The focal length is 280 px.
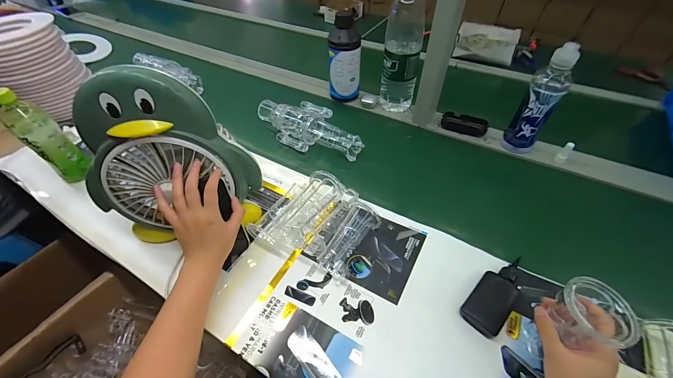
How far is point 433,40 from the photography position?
604 millimetres

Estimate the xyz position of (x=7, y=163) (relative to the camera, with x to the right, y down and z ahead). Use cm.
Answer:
(-80.6, -6.3, 69.7)

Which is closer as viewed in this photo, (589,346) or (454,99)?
(589,346)

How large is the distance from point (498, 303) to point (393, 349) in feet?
0.570

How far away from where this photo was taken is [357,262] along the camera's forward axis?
1.621 ft

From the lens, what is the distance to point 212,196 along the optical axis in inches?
16.46

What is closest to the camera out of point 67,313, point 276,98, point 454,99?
point 67,313

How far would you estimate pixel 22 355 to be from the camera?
550mm

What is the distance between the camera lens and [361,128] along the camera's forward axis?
34.83 inches

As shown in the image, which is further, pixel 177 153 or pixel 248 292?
pixel 177 153

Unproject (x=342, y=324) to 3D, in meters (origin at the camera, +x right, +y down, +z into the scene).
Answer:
(0.009, 0.204, 0.426)

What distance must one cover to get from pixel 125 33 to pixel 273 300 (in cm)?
149.4

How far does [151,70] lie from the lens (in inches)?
14.73

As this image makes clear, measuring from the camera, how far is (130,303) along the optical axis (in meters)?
0.665

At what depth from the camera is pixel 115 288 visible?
65.8 cm

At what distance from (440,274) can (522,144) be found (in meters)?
0.415

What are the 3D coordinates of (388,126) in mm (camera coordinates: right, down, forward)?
(154, -185, 838)

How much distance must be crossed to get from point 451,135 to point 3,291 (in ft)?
4.724

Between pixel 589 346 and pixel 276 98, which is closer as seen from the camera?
pixel 589 346

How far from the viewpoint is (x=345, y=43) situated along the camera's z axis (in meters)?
0.716

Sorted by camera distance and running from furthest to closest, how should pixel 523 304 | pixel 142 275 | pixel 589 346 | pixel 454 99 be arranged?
pixel 454 99
pixel 142 275
pixel 523 304
pixel 589 346

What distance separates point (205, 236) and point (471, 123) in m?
0.669

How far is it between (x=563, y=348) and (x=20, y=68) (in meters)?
1.239
